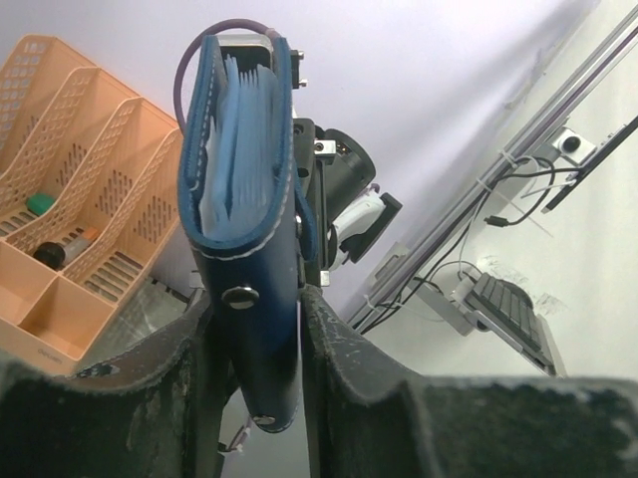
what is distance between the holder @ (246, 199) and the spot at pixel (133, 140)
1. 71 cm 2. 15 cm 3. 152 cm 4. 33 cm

1

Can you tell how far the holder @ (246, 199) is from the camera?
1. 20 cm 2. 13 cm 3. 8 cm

3

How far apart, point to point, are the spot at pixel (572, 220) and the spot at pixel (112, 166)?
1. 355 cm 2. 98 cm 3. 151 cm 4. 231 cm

2

